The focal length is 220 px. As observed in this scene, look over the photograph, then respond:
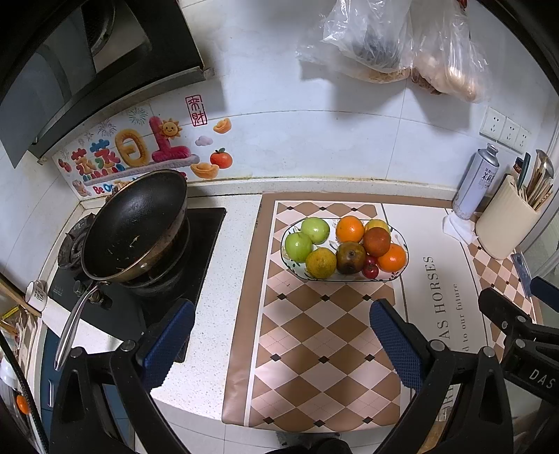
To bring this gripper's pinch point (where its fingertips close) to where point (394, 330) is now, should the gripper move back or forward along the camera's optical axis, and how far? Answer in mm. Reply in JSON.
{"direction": "back", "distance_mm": 53}

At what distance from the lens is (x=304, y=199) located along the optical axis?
22.10 inches

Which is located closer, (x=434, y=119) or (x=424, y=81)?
(x=424, y=81)

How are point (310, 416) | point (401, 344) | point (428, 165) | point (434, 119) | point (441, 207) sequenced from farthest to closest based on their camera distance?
point (441, 207) > point (428, 165) > point (434, 119) > point (310, 416) > point (401, 344)

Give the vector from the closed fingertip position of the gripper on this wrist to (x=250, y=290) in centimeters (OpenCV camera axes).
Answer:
(-6.0, 7.3, 28.6)

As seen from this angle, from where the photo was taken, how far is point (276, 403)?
0.28 meters

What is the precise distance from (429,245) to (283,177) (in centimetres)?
42.1

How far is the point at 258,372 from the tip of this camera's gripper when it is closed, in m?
0.28

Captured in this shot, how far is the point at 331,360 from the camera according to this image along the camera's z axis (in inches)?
12.54

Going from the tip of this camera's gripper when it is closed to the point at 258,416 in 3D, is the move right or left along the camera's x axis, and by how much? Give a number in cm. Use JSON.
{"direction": "left", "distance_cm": 3.6}

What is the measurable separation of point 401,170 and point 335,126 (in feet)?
0.74

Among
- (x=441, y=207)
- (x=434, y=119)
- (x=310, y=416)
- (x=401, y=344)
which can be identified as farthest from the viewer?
(x=441, y=207)

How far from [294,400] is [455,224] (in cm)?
57.0

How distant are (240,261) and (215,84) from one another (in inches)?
15.61

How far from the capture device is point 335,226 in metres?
0.47

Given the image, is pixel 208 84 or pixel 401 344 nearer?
pixel 401 344

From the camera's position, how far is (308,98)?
14.99 inches

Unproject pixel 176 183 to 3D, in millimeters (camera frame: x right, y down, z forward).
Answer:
(-239, -121, 440)

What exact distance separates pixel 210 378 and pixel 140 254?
1.027 ft

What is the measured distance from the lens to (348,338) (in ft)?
1.11

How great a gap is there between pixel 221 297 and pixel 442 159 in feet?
2.14

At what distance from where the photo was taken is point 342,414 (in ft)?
0.83

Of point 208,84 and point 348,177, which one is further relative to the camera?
point 348,177

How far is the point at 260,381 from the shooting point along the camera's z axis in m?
0.30

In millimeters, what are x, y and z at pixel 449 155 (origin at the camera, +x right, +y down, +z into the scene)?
(460, -221, 418)

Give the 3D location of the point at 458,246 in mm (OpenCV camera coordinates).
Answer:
(470, 26, 421)

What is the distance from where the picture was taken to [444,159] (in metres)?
0.43
